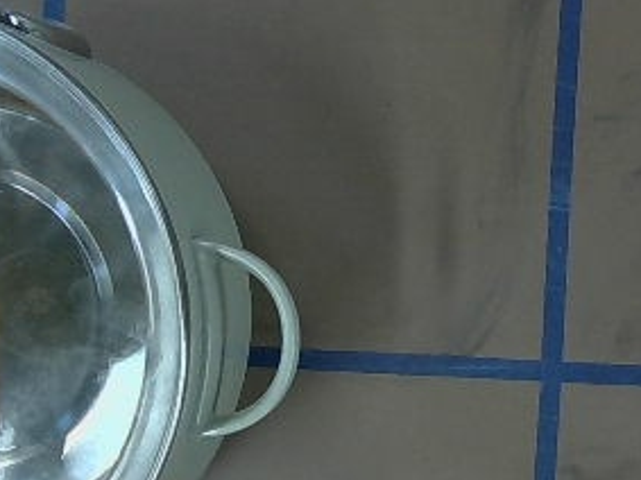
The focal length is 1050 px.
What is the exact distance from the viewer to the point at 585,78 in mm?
485

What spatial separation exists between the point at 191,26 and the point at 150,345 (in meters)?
0.188

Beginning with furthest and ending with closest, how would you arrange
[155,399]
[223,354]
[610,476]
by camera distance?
[610,476]
[223,354]
[155,399]

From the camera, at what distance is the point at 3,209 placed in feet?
1.395

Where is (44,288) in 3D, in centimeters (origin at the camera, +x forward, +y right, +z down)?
(42.6, -11.0, 2.0)

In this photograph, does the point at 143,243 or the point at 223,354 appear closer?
the point at 143,243

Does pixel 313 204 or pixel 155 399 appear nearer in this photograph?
pixel 155 399

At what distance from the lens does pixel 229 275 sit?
0.425 meters

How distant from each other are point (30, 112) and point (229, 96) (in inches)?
4.89

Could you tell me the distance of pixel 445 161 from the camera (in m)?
0.492

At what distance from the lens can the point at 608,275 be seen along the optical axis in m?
0.484

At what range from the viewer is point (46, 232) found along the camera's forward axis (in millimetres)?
423

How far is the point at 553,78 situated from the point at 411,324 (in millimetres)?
133

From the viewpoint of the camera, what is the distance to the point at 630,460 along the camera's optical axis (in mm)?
483

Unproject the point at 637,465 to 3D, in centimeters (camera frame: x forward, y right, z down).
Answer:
(48.3, 15.0, 10.7)

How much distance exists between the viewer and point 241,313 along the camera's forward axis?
0.439 m

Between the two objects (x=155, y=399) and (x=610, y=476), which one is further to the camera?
(x=610, y=476)

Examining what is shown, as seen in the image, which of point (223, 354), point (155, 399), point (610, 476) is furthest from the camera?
point (610, 476)

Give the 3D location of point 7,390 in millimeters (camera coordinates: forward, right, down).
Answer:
(427, -125, 61)

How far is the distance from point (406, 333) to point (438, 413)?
41 millimetres

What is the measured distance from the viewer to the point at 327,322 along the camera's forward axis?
497 millimetres

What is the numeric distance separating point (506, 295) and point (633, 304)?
6.0cm

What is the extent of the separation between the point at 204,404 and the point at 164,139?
4.11 inches
